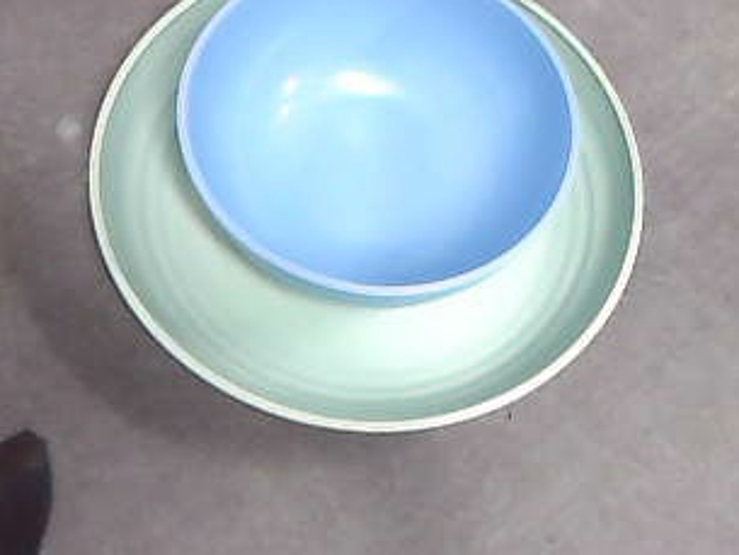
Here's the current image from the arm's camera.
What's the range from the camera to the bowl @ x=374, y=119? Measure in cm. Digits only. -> 42.6
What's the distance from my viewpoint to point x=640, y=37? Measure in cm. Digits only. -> 46.0
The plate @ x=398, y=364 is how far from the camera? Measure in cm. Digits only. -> 37.7
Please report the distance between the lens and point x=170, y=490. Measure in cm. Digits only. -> 37.4
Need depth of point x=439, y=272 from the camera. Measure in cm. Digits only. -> 39.0
